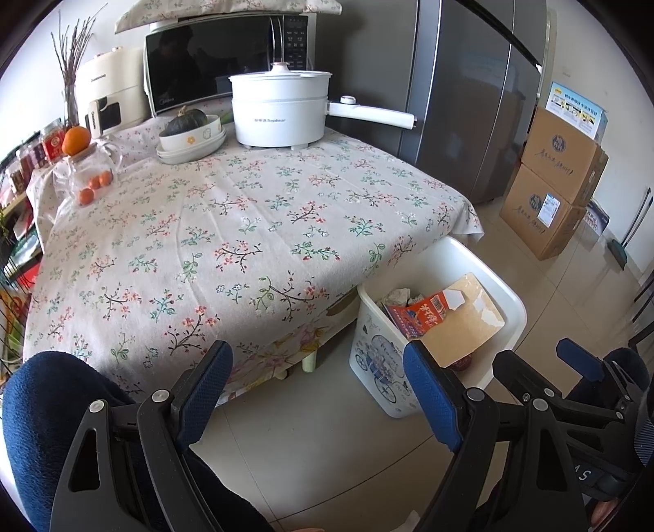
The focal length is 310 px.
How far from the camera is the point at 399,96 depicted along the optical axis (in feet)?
1.77

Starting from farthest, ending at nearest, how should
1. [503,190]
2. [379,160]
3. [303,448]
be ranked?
[503,190], [379,160], [303,448]

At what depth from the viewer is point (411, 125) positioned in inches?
18.96

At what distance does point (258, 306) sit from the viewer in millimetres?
243

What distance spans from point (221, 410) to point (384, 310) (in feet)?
1.24

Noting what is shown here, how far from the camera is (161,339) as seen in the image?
0.20 m

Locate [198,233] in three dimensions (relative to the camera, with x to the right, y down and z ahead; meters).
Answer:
(-0.164, -0.058, 0.311)

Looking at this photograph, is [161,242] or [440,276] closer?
[161,242]

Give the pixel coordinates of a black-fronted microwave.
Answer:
(213, 61)

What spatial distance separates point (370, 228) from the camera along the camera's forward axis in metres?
0.32

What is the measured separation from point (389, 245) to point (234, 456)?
18.42 inches

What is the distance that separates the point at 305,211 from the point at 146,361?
0.27 metres

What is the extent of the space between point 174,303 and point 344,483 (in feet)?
1.42

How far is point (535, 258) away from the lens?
0.82m

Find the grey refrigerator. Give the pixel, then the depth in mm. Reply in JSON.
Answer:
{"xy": [469, 94], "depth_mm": 497}

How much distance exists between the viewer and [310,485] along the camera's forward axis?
0.35m

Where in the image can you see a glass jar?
(88, 175)

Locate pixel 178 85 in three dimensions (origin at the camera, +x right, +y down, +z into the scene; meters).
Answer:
(-0.367, -0.495, 0.439)

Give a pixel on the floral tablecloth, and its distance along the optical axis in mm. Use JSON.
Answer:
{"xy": [254, 228], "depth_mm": 317}

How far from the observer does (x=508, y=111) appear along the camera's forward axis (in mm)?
625

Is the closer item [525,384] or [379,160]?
[525,384]

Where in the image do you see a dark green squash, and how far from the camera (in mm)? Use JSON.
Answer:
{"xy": [186, 122], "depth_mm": 424}

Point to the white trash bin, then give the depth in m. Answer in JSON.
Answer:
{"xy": [512, 305], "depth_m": 0.326}
